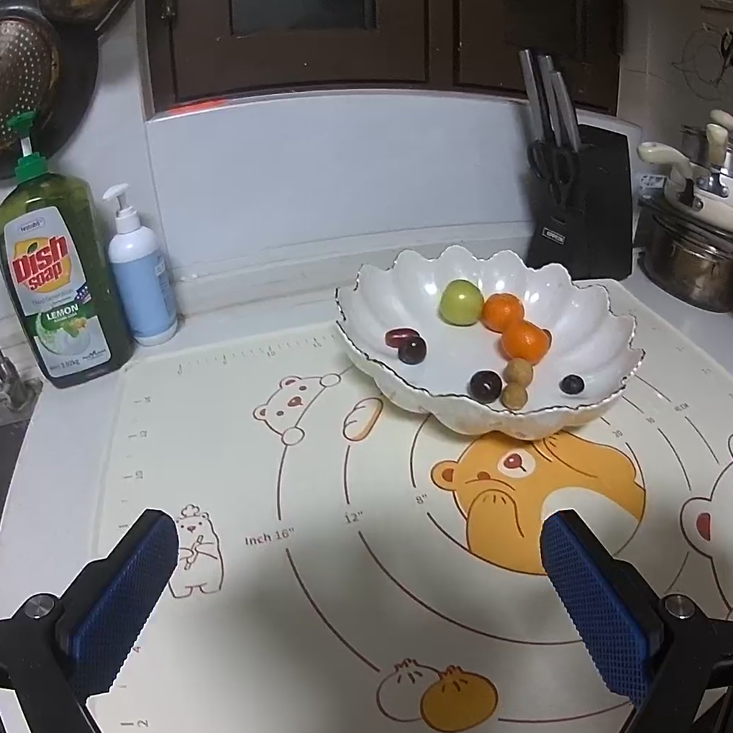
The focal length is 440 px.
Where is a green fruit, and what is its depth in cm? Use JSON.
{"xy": [462, 302], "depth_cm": 44.9}
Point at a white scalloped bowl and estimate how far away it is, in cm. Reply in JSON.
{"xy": [593, 338], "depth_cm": 40.5}
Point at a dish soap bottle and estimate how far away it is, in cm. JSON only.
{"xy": [49, 254], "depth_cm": 33.2}
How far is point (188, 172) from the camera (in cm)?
43.8
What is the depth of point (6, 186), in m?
0.348
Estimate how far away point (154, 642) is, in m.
0.218
